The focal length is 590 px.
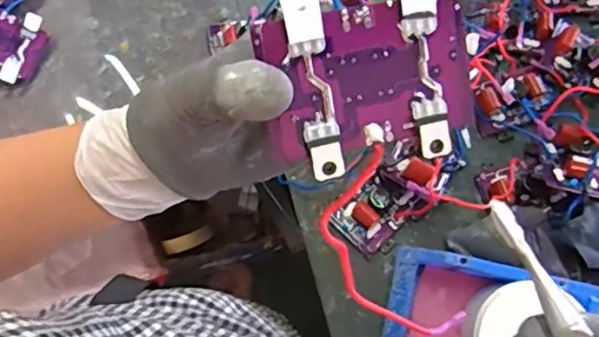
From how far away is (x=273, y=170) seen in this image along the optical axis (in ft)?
1.061

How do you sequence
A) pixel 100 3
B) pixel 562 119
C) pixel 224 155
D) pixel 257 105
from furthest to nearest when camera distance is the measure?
pixel 100 3
pixel 562 119
pixel 224 155
pixel 257 105

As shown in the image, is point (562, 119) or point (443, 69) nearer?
point (443, 69)

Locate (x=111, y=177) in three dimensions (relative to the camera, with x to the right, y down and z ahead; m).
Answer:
(-0.103, 0.005, 0.328)

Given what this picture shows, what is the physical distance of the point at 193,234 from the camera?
1.030 m

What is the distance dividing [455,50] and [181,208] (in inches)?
32.59

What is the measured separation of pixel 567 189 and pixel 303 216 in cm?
26.8

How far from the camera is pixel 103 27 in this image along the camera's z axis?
0.740 meters

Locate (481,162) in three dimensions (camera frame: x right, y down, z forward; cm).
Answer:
(20.3, -0.6, 65.2)

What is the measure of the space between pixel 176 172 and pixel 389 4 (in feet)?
0.465

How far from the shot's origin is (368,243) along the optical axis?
0.620 metres

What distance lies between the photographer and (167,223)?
3.387 ft

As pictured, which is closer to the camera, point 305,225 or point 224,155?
point 224,155

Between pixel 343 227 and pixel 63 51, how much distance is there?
415mm

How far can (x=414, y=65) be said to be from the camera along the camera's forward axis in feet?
0.890

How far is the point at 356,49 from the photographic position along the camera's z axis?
0.870 feet

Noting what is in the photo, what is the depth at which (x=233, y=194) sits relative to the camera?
40.75 inches

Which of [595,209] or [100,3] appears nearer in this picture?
[595,209]

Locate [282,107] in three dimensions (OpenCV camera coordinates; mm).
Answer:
(-7, -27, 254)

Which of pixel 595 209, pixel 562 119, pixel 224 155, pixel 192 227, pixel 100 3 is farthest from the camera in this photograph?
pixel 192 227

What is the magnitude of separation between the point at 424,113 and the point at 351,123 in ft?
0.113

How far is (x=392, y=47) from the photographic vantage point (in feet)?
0.878

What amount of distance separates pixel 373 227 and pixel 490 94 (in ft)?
0.638
